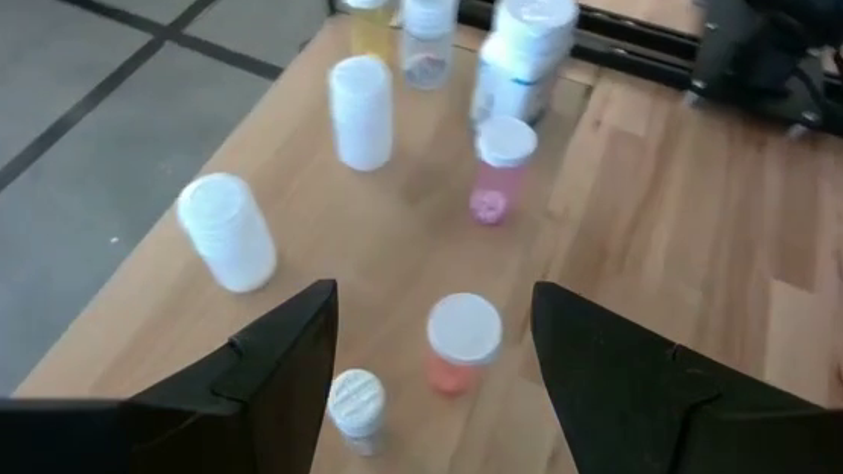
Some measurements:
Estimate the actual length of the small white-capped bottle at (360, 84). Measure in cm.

6

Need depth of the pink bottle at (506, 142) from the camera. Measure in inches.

9

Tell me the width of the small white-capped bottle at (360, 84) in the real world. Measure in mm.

33

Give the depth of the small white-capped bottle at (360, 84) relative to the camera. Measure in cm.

25

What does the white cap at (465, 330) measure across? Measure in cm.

3

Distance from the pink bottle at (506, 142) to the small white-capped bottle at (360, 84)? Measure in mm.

81

